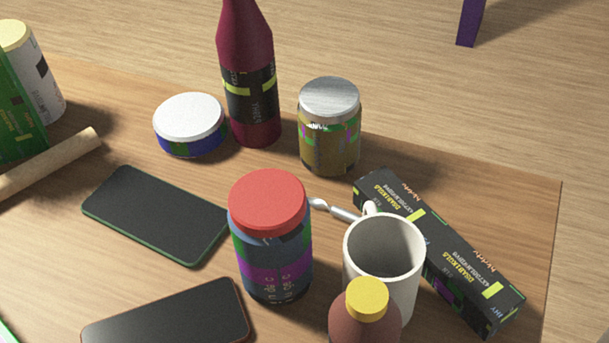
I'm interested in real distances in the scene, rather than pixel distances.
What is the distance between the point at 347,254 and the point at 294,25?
1958mm

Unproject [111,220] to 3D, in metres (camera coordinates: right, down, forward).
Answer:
(-0.204, 0.052, 0.596)

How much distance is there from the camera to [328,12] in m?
2.346

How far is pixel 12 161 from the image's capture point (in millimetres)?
668

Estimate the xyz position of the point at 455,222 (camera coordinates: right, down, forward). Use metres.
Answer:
(0.157, 0.053, 0.587)

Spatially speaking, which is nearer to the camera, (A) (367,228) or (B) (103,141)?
(A) (367,228)

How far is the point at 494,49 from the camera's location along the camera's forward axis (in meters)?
2.139

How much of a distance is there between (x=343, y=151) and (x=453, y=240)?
5.84 inches

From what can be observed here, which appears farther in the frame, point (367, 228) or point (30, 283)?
point (30, 283)

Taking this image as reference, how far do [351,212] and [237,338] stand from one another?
0.571 ft

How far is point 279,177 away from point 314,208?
0.144 meters

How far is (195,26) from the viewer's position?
7.610 feet

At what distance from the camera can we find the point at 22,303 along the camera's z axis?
0.544 meters

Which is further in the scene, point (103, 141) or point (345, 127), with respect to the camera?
point (103, 141)

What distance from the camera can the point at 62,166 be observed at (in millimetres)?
652

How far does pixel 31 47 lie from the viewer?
0.640 m

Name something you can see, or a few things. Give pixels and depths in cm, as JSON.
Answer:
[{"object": "phone", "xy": [158, 215], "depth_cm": 59.8}, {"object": "jar", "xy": [329, 126], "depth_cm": 57.3}, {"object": "can", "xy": [190, 125], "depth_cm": 64.8}]

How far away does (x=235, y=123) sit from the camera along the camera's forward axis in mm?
647
